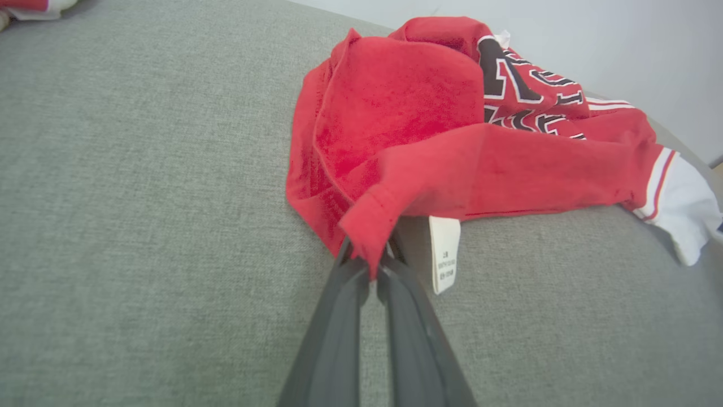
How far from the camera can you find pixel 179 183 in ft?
0.411

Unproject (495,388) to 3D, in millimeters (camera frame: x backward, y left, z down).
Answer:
(-121, -60, 78)

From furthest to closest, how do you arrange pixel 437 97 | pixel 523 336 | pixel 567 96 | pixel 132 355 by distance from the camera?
pixel 567 96, pixel 437 97, pixel 523 336, pixel 132 355

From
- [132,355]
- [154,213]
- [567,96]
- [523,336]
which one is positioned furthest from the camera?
[567,96]

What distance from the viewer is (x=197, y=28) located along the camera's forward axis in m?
0.202

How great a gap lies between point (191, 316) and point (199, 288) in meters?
0.011

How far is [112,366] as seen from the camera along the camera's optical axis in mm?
89

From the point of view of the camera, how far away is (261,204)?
0.131m

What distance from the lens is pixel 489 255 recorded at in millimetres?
154

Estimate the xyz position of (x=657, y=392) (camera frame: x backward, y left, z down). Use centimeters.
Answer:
(-14.6, -17.1, 10.3)

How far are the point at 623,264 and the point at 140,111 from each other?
0.320 metres

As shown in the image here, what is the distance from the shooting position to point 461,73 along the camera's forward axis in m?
0.175

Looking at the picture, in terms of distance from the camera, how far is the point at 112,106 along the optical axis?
0.453 ft

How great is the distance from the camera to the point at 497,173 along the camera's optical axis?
0.163 metres

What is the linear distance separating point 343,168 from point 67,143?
0.133 meters

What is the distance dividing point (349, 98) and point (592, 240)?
0.633 ft

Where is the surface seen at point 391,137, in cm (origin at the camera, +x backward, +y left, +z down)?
(-16.7, -1.7, -4.8)

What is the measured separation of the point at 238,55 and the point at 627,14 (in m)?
0.801

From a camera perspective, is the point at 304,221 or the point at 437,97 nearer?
the point at 304,221

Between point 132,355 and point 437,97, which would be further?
point 437,97

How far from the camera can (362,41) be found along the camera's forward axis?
0.163 meters

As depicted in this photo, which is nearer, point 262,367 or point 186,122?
point 262,367

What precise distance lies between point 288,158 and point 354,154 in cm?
3.7
